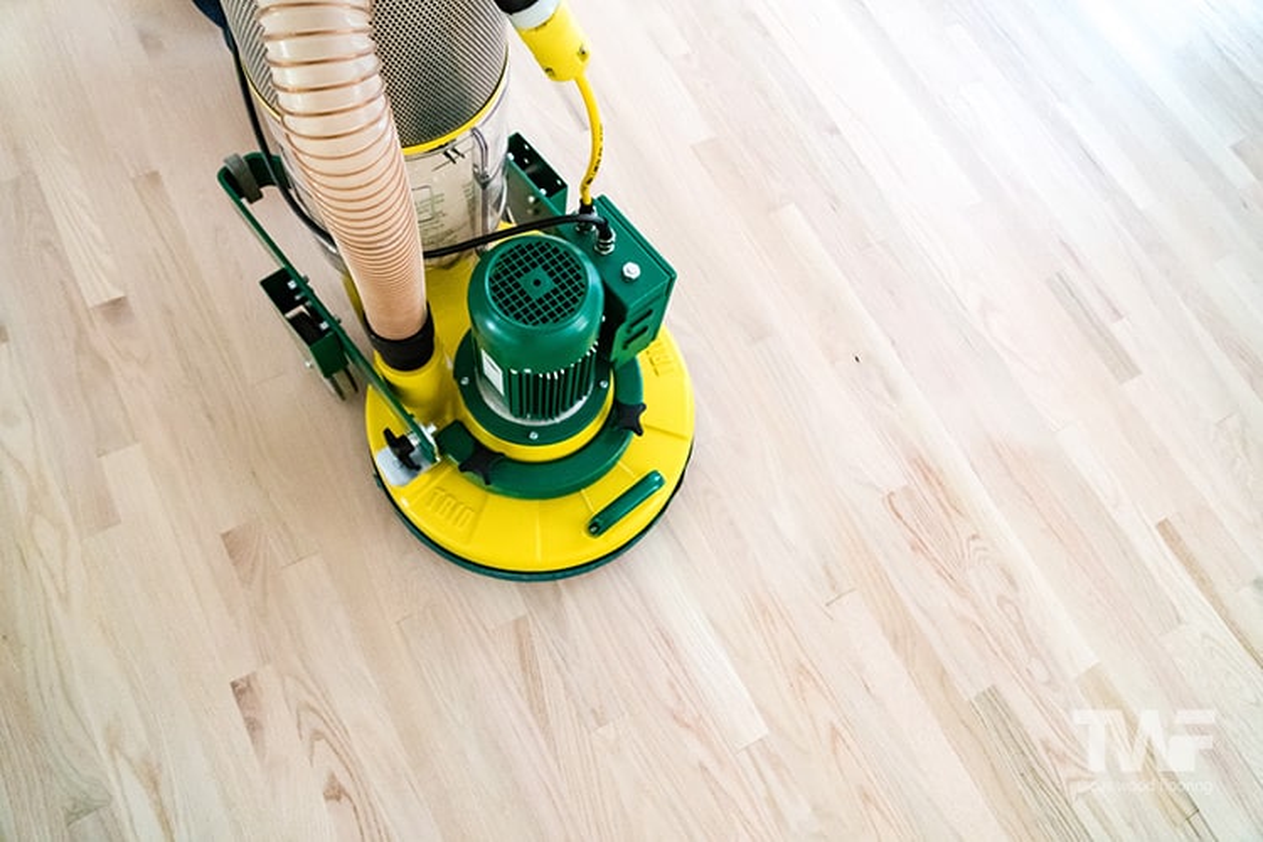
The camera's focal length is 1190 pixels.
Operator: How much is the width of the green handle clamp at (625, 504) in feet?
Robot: 0.1 feet
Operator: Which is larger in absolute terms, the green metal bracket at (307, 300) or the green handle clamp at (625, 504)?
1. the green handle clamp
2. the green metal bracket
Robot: 2.
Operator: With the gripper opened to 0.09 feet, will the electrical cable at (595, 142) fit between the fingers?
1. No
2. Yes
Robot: 2.
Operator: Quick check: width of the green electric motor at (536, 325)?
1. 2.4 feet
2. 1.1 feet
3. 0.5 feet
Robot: 3.
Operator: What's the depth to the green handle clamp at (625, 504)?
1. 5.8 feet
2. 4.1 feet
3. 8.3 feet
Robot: 1.
